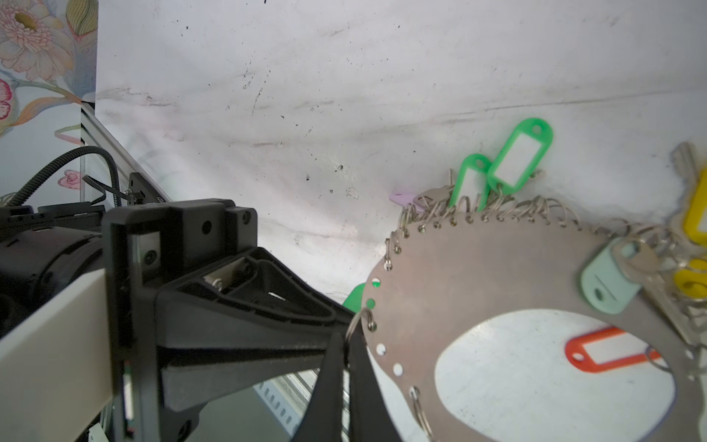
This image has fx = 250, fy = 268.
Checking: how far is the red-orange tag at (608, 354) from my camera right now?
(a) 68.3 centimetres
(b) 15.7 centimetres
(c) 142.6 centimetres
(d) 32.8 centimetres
(b) 15.7 centimetres
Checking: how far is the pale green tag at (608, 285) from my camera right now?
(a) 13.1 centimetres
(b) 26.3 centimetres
(a) 13.1 centimetres
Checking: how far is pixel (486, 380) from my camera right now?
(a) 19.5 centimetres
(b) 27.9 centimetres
(a) 19.5 centimetres
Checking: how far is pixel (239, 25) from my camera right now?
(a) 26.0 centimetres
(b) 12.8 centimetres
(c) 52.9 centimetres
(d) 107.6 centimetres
(a) 26.0 centimetres
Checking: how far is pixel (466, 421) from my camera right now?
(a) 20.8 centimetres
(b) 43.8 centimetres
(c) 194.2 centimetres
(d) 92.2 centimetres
(a) 20.8 centimetres
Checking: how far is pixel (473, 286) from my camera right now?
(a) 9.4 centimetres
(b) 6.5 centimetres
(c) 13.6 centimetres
(c) 13.6 centimetres
